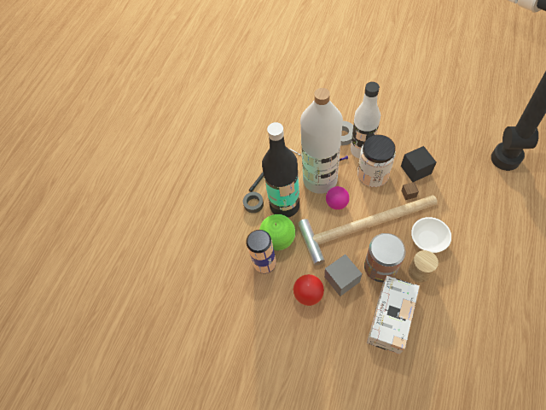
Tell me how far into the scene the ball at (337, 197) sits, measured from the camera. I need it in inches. Roughly 39.9 inches.
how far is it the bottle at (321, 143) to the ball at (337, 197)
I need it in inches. Roughly 6.6 inches.
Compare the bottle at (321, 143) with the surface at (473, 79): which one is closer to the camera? The bottle at (321, 143).
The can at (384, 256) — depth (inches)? Roughly 34.5 inches.
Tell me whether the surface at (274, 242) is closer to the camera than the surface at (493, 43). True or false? True.
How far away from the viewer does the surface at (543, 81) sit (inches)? Roughly 34.1 inches.
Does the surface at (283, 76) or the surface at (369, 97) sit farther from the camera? The surface at (283, 76).
